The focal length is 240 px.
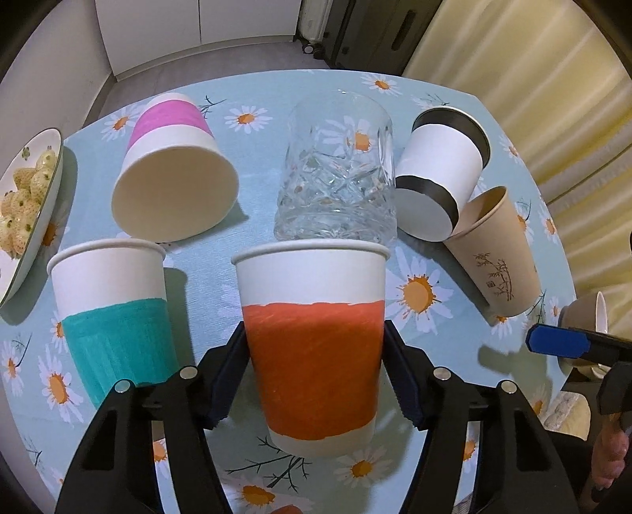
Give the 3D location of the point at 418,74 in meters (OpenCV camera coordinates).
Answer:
(0.444, -0.836, 0.762)

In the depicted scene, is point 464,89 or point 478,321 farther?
point 464,89

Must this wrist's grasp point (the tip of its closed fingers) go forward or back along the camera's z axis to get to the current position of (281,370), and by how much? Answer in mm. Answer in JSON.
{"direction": "back", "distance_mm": 46}

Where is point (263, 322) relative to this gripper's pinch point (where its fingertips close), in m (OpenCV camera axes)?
(-0.020, -0.013, -0.043)

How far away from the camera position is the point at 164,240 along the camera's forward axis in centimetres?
13.3

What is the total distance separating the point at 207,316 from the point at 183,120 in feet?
0.379

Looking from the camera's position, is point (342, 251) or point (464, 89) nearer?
point (342, 251)

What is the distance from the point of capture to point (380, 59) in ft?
2.310

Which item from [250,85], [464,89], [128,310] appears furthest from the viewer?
[464,89]

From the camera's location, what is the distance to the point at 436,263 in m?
0.177

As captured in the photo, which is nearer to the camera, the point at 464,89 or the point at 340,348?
the point at 340,348

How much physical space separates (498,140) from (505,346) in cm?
31.3

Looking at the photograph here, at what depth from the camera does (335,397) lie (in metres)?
0.082

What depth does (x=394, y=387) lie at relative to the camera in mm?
88

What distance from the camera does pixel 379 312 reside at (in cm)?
9.4

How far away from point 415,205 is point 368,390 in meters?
0.111

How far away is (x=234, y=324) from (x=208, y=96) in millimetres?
220

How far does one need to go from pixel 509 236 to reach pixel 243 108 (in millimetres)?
243

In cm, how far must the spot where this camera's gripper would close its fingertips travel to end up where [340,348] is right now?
4.8

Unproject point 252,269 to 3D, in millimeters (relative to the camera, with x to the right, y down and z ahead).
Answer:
(-24, 2, 89)

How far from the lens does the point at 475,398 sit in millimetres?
61

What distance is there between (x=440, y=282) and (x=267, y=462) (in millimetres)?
180

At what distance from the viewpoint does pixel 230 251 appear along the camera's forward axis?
0.493 ft

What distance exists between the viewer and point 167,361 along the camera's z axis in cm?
9.3

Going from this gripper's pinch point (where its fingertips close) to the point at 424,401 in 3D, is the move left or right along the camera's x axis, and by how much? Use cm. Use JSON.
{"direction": "right", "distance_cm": 3.5}

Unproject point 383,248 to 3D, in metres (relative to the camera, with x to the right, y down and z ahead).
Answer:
(0.026, -0.006, 0.092)

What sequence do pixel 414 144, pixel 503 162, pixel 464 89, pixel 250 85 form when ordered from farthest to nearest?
pixel 464 89 > pixel 503 162 > pixel 250 85 > pixel 414 144
